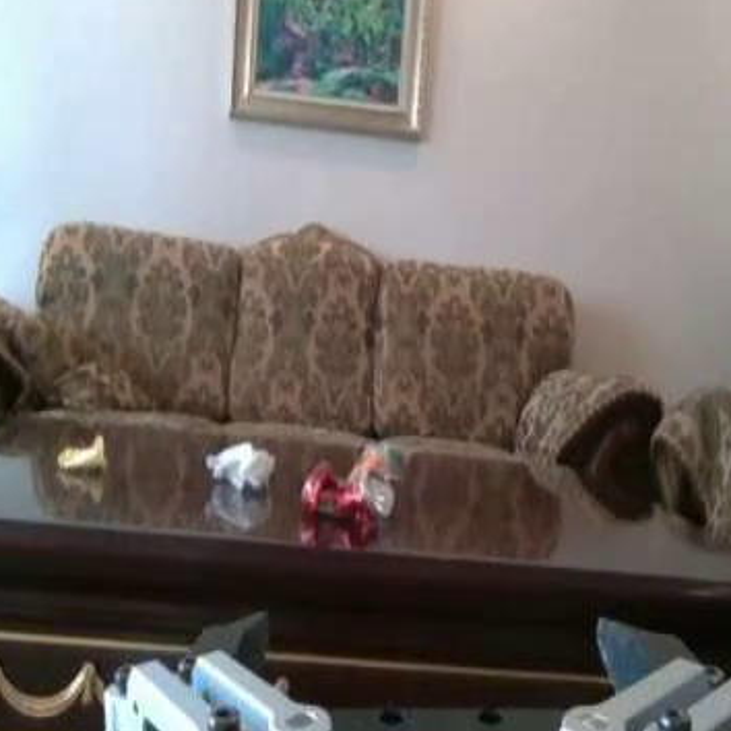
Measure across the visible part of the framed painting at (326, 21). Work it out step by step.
Actual size ≈ 79.3 cm
Opposite edges: (238, 16), (429, 28)
Apparent size = sqrt((429 - 238)^2 + (28 - 16)^2) = 191 px
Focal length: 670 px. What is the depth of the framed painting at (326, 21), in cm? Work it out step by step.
Depth = focal length * actual size / apparent size = 670 * 79.3 / 191 = 278.2 cm
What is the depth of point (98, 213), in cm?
278.4
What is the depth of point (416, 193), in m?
2.83
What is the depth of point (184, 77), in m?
2.78
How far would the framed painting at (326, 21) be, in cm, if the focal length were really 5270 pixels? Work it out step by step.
Depth = focal length * actual size / apparent size = 5270 * 79.3 / 191 = 2188.0 cm
